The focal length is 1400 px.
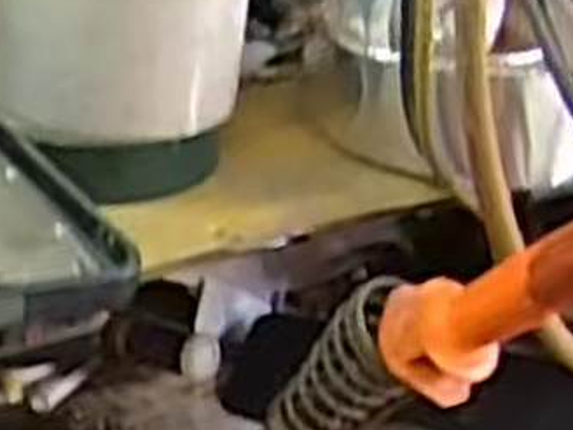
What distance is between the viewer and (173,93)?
1.386 feet

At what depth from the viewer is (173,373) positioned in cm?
60.5

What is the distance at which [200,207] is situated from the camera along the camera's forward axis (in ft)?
1.412

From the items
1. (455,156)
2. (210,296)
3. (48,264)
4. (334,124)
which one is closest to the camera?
(48,264)

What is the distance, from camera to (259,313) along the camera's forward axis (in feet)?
2.141

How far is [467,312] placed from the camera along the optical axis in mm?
407

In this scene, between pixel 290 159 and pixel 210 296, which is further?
pixel 210 296

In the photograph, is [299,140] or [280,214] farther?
[299,140]

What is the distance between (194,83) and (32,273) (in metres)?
0.133

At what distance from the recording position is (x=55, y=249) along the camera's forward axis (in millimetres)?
321

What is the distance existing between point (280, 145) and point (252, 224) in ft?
0.215

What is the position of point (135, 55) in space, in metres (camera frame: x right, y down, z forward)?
(-0.044, -0.047, 0.406)

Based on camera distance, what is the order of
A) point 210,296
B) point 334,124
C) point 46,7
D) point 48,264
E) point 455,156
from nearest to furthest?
point 48,264
point 46,7
point 455,156
point 334,124
point 210,296

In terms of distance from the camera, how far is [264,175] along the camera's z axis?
17.88 inches

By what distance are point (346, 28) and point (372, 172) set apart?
0.052 meters

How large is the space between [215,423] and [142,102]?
0.682ft

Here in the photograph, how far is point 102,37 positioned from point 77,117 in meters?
0.025

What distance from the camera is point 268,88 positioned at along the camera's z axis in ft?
1.692

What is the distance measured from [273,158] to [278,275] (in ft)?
0.691

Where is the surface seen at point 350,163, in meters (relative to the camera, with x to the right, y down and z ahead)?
(0.021, -0.017, 0.470)

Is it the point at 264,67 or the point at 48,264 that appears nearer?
the point at 48,264

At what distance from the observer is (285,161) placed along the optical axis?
1.536 ft

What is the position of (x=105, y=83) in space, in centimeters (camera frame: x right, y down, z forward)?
(-5.2, -3.8, 40.3)
